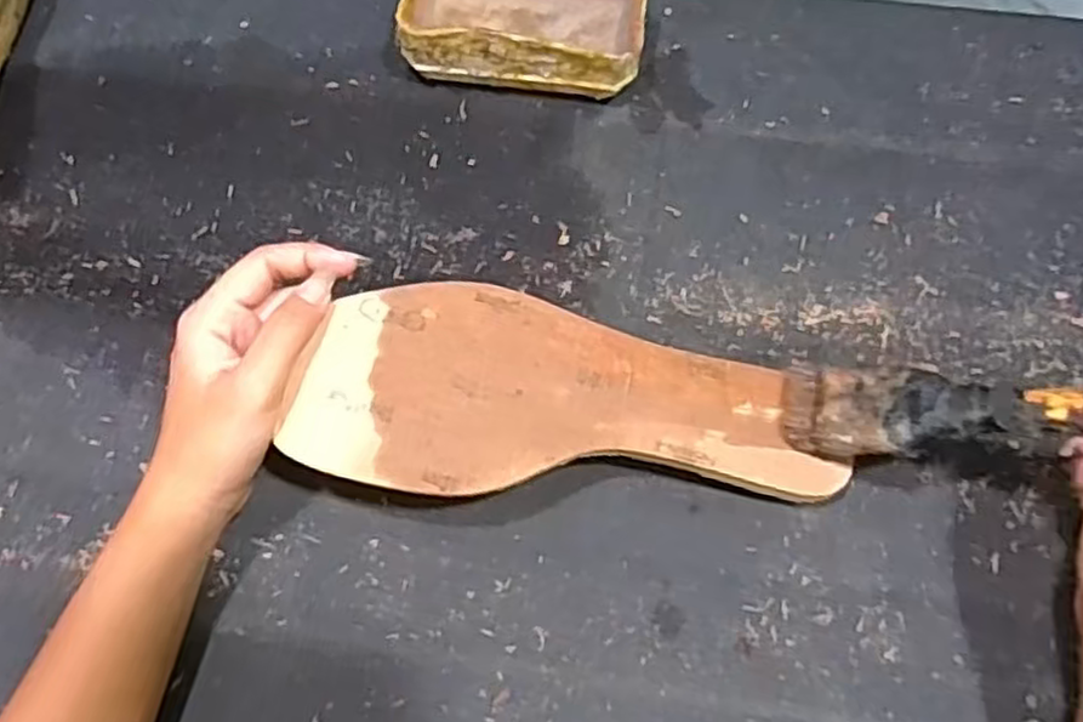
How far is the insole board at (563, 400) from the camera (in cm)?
35.2
